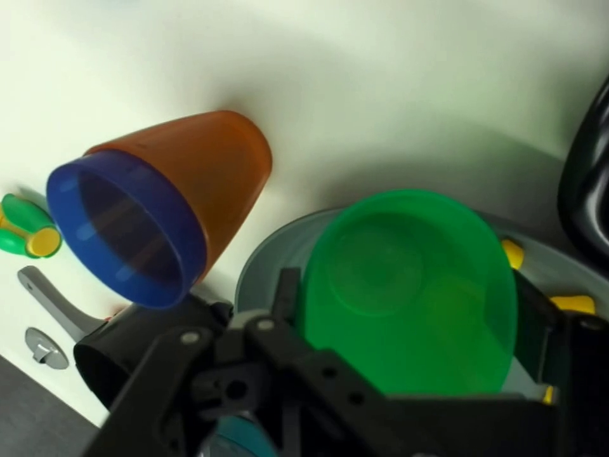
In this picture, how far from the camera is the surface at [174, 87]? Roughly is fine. Looks like 26 centimetres.
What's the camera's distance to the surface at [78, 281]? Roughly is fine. Depth: 46 centimetres.
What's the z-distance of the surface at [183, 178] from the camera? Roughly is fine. 19 centimetres or so.
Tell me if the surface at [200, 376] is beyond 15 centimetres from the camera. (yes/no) no
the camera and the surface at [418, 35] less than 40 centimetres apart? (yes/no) yes
